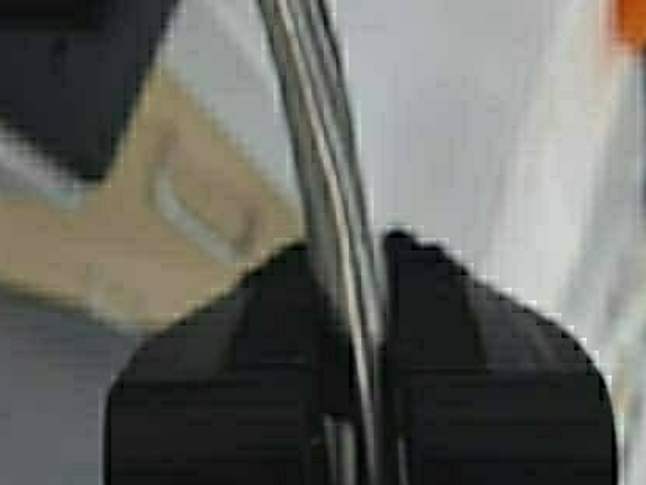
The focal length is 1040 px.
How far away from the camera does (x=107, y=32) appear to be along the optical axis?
0.766ft

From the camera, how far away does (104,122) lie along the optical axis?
0.784ft

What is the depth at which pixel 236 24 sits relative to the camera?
0.285 m

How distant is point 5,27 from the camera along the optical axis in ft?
0.675

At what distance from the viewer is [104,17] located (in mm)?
232

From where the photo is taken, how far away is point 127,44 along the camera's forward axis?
0.241 meters

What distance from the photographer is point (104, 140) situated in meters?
0.240

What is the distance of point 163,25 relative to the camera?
9.88 inches
